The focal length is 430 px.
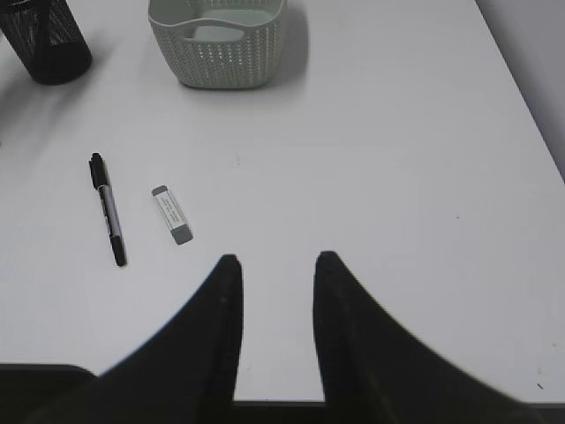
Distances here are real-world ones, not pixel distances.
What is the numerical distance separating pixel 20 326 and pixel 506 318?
380 millimetres

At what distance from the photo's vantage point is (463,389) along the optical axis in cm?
6.3

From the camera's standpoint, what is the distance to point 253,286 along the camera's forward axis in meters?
0.359

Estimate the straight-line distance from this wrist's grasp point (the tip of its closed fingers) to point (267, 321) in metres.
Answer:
0.232

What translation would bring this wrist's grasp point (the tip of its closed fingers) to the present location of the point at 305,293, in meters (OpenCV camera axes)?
(0.018, 0.055, 0.233)

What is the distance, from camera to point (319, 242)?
38.3cm

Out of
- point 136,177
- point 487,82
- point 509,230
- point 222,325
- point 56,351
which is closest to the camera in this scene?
point 222,325

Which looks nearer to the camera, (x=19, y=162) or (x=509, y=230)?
(x=509, y=230)

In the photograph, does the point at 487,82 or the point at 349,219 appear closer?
the point at 349,219

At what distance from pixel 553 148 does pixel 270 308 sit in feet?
1.141

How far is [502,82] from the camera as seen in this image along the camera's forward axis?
0.505 metres

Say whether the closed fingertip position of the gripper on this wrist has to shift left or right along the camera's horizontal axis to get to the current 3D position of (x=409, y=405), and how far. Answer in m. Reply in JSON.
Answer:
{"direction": "right", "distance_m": 0.018}

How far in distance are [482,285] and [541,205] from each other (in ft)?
0.357

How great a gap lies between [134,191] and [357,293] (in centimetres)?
36.8

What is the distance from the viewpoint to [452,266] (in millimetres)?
366

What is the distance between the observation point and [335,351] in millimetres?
91

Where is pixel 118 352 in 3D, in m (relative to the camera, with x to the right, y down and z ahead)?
(-0.125, 0.118, 0.330)

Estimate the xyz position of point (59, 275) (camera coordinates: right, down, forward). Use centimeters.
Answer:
(-19.1, 6.7, 37.1)

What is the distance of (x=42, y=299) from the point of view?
35.8 centimetres

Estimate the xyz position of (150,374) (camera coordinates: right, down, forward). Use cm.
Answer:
(-2.1, 2.7, 6.7)

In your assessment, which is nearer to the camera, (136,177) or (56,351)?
(56,351)

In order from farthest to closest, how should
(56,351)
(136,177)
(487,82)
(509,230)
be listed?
(487,82) > (136,177) > (509,230) > (56,351)

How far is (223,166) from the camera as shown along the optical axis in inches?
17.34

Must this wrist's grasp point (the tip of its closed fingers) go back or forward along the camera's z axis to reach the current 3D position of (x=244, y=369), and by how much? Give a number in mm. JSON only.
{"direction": "forward", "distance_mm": 199}

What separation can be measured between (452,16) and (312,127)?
28.2 centimetres

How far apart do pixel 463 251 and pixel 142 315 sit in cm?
27.2

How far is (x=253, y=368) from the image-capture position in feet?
1.050
